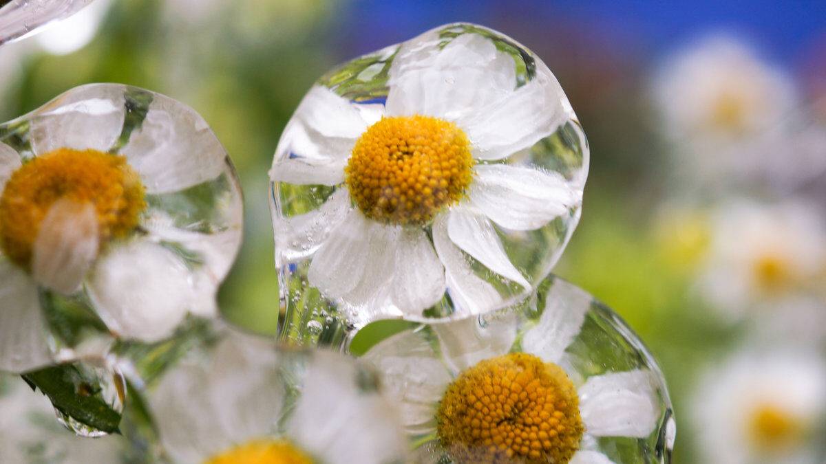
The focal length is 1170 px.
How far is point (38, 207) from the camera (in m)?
0.061
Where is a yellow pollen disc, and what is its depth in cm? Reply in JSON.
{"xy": [511, 412], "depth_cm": 6.6}
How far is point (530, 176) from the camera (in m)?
0.067
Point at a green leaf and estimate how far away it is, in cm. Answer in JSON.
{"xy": [75, 396], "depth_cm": 6.7}
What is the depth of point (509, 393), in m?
0.067
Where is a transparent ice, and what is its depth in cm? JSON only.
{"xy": [516, 245], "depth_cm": 6.6}
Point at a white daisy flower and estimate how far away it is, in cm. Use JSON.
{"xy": [429, 177], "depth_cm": 6.7}
